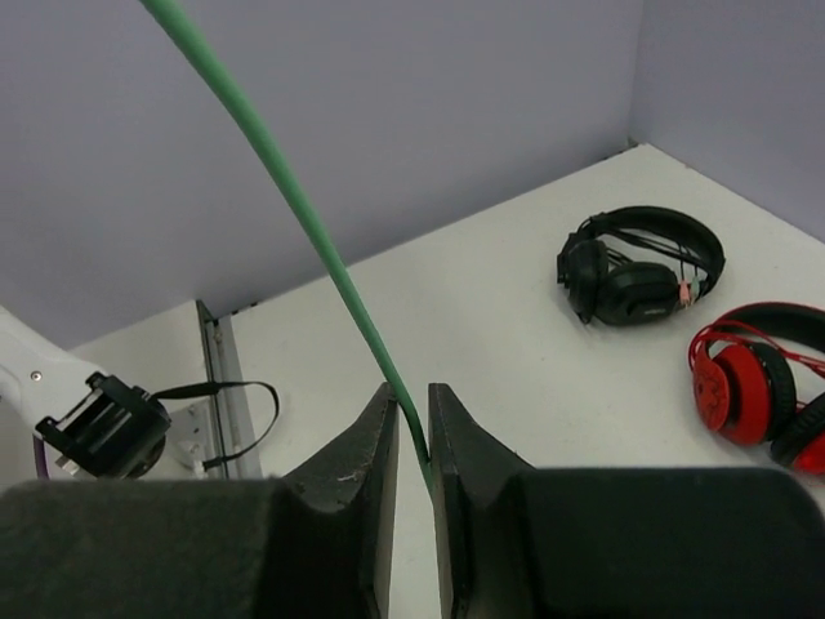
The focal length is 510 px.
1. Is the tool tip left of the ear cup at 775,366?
yes
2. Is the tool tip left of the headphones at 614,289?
yes
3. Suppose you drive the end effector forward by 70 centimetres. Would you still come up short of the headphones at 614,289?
no
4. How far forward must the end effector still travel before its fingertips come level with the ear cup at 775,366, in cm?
15.3
